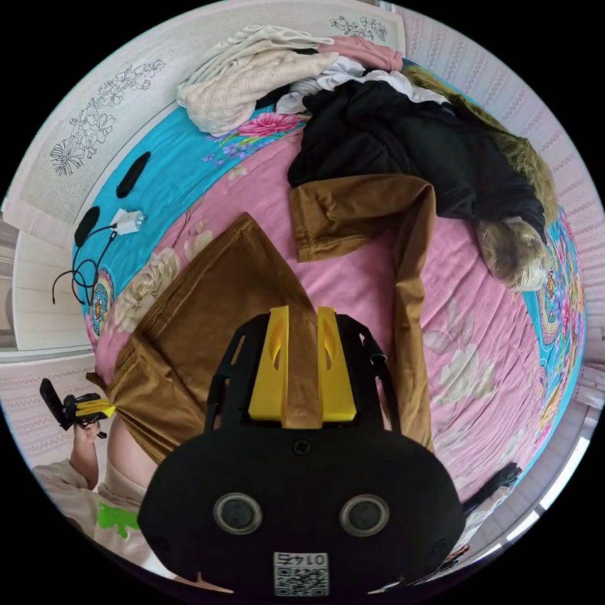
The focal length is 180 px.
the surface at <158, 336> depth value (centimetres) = 23.9
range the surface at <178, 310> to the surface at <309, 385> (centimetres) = 23.2
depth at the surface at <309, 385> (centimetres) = 21.9
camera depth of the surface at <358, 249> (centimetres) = 22.4
